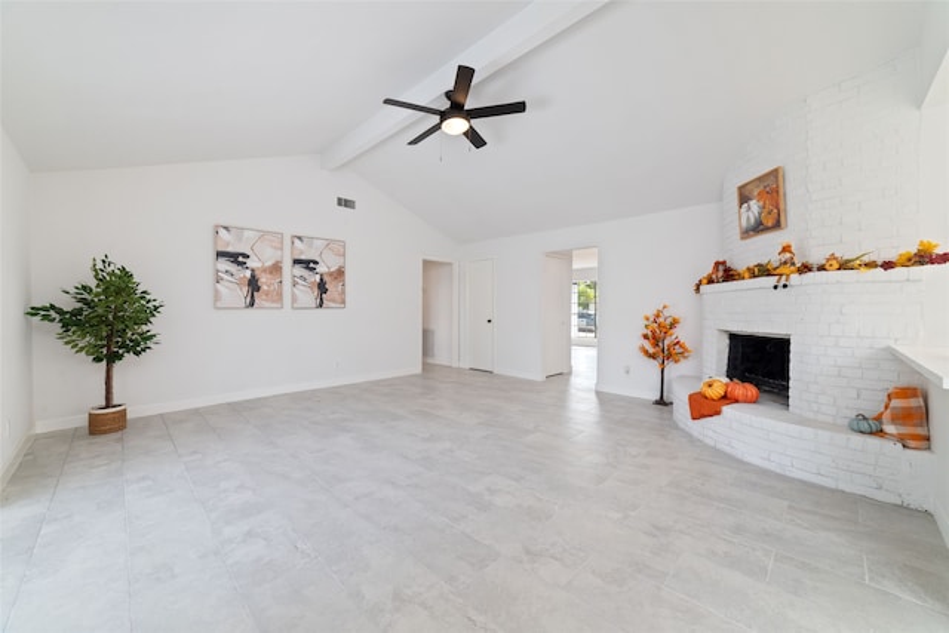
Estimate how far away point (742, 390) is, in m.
3.35
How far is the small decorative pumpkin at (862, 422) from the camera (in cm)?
255.1
